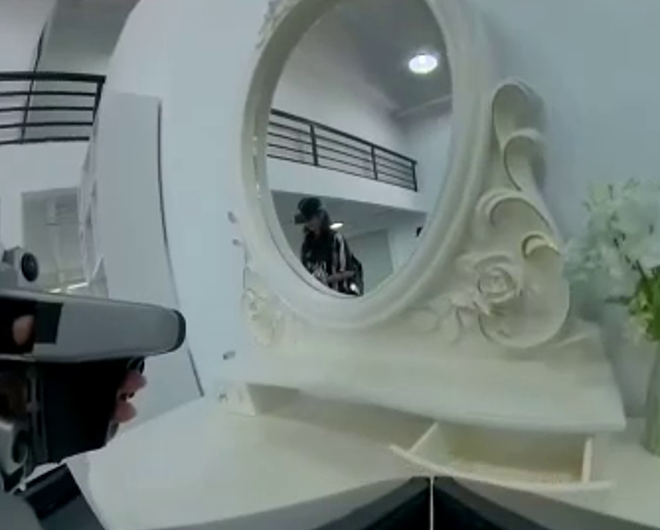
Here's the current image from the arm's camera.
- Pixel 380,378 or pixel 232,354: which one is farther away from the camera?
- Pixel 232,354.
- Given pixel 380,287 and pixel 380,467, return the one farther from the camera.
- Pixel 380,287.
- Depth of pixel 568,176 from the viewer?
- 26.4 centimetres.
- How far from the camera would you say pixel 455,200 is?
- 33.3 centimetres.
